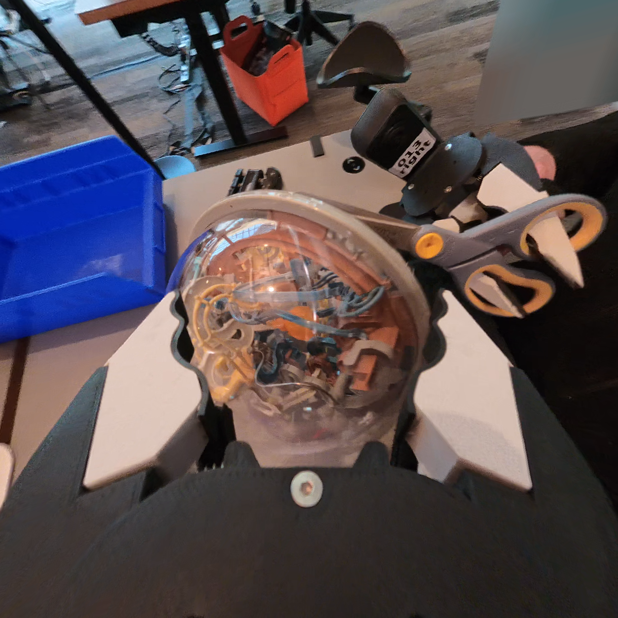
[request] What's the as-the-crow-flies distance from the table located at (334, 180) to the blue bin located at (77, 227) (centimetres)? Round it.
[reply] 43 cm
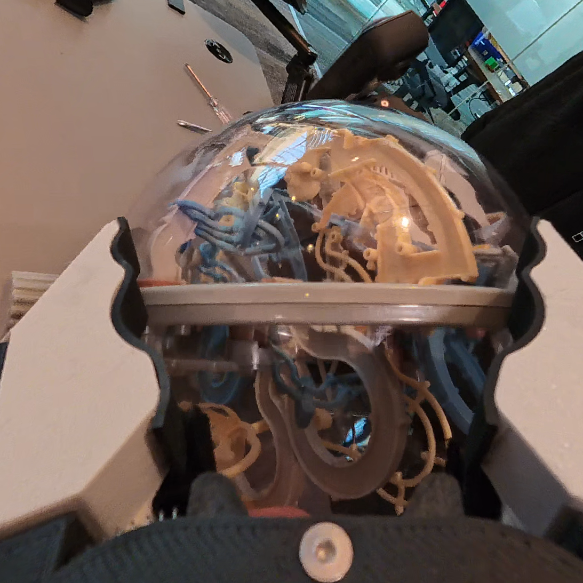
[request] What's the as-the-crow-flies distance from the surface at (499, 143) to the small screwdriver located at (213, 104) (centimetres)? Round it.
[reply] 28 cm
